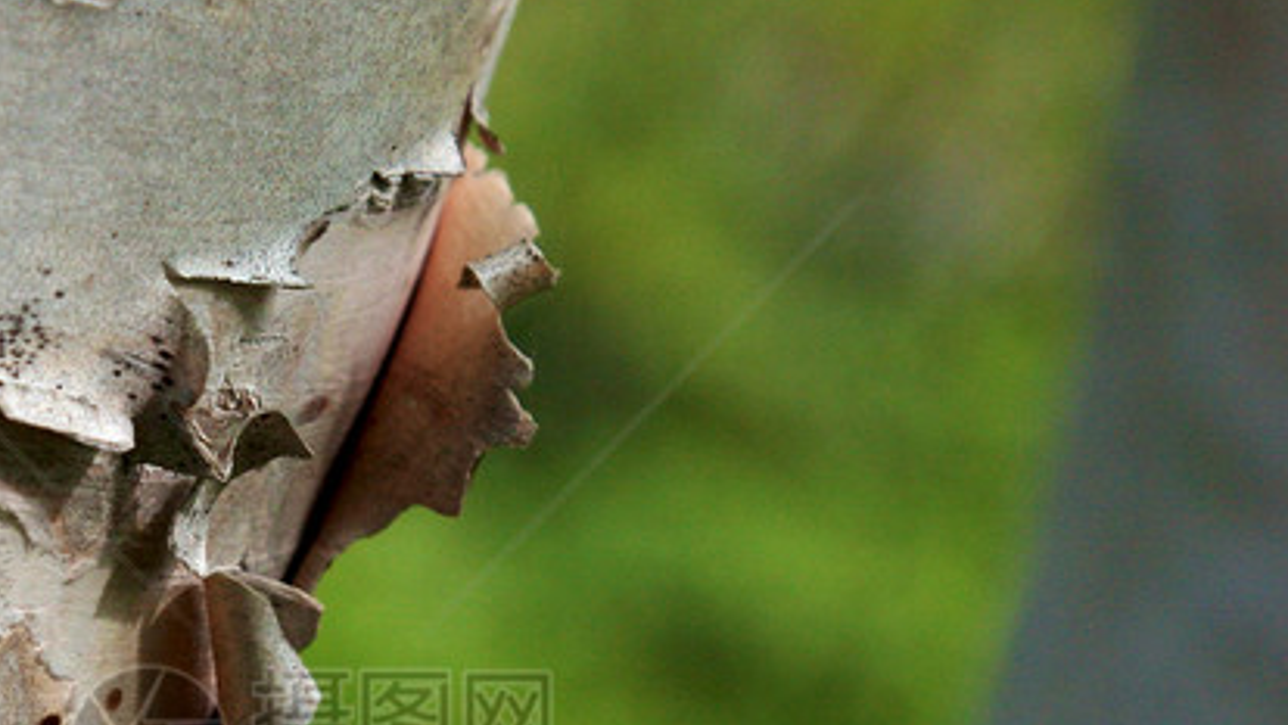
Operator: Is point [1186, 266] set back farther from the camera than the curled bark piece at [440, 374]?
1. Yes 2. No
Robot: 2. No
Operator: How far away does point [1214, 42] sit from the point where this was shot?
1. 17 cm 2. 24 cm
Robot: 2. 24 cm
Operator: I need the actual distance from the curled bark piece at [440, 374] to point [1214, 42], not the on-screen one.
1. 8 cm 2. 13 cm
Robot: 2. 13 cm
Operator: How far does the camera sit from point [73, 390]?
1. 64 cm 2. 7 cm 3. 15 cm 4. 31 cm
Robot: 4. 31 cm
Operator: Tell me the distance between the camera and point [1236, 452].
1. 11 cm 2. 24 cm
Robot: 2. 24 cm
